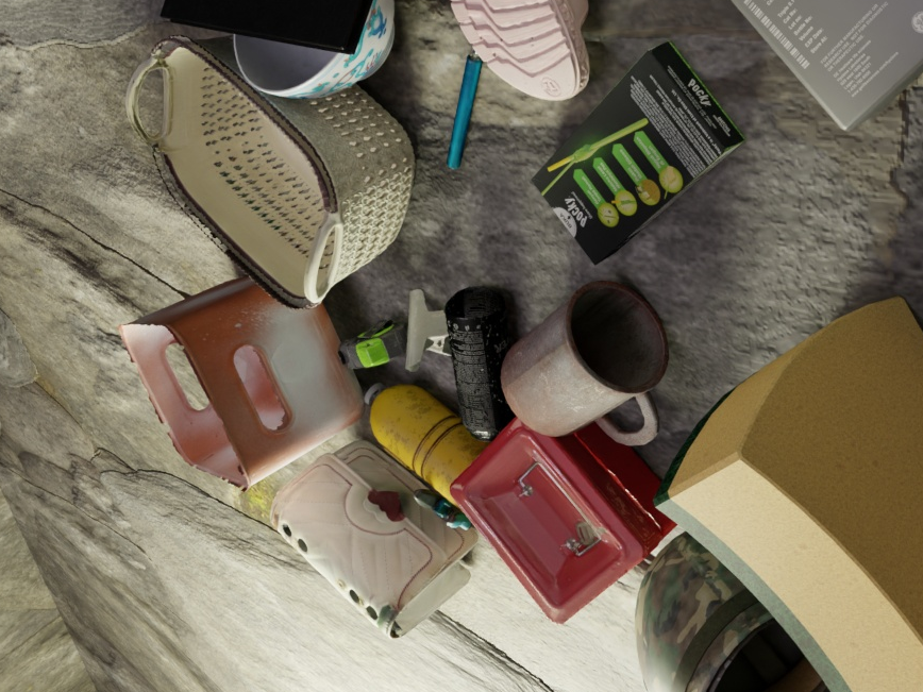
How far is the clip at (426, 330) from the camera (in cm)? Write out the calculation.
Endpoints: (417, 289), (412, 371)
Actual size ≈ 7.5 cm
Size in the image = √((417 - 412)² + (371 - 289)²) = 82 px
Focal length ≈ 980 px
Depth = focal length · actual size / size in the image = 980 · 7.5 / 82 = 89.6 cm
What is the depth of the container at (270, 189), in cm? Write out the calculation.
Endpoints: (163, 39), (379, 255)
Actual size ≈ 26.8 cm
Size in the image = √((379 - 163)² + (255 - 39)²) = 305 px
Depth = focal length · actual size / size in the image = 980 · 26.8 / 305 = 86.1 cm
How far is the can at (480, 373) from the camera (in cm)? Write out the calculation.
Endpoints: (472, 286), (490, 441)
Actual size ≈ 13.8 cm
Size in the image = √((490 - 472)² + (441 - 286)²) = 156 px
Depth = focal length · actual size / size in the image = 980 · 13.8 / 156 = 86.7 cm
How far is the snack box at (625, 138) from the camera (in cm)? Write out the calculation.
Endpoints: (557, 217), (706, 86)
Actual size ≈ 13.7 cm
Size in the image = √((706 - 557)² + (217 - 86)²) = 198 px
Depth = focal length · actual size / size in the image = 980 · 13.7 / 198 = 67.8 cm
